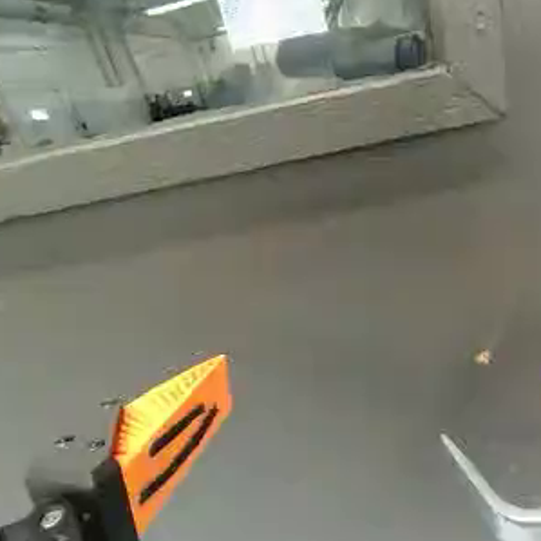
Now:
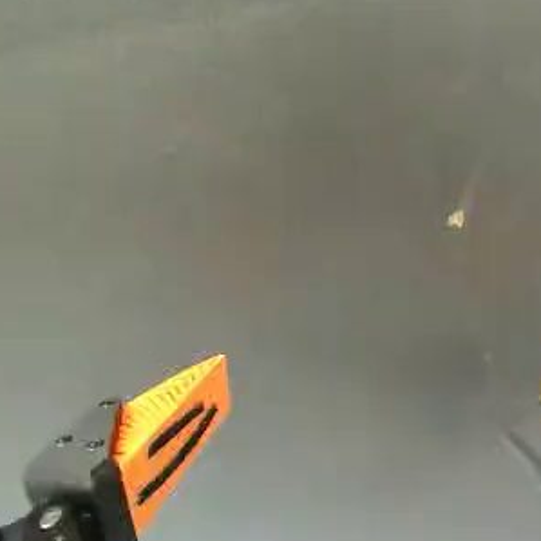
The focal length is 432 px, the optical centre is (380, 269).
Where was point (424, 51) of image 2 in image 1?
[455, 245]
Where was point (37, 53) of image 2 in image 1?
[165, 256]
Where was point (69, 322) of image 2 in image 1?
hidden
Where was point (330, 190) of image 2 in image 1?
[382, 342]
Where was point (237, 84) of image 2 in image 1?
[313, 272]
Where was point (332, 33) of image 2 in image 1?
[385, 236]
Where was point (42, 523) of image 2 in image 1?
on the gripper
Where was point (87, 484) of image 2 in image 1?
on the gripper
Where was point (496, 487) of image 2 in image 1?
out of view
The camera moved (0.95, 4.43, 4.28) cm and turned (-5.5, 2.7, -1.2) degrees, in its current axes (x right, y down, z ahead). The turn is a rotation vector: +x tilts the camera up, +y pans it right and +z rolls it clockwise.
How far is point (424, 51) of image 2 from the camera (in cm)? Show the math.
Same point in image 1: (455, 245)
Lens distortion: small
Corrected for the turn = (455, 245) rotated by (5.5, -2.7, 1.2) degrees = (436, 205)
Shift in y = 205 - 51 = 154 px
Pixels from centre = 205 - 269 = -64 px
Depth = (focal length * move down - pixels from centre * move ahead) / shift = (432 * 4.43 - (-64) * 4.28) / 154 = (1913.76 - (-273.92)) / 154 = 2187.68 / 154 = 14.2 cm
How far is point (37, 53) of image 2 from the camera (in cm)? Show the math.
Same point in image 1: (165, 256)
Lens distortion: too large to triangulate
Depth ≈ 13.6 cm
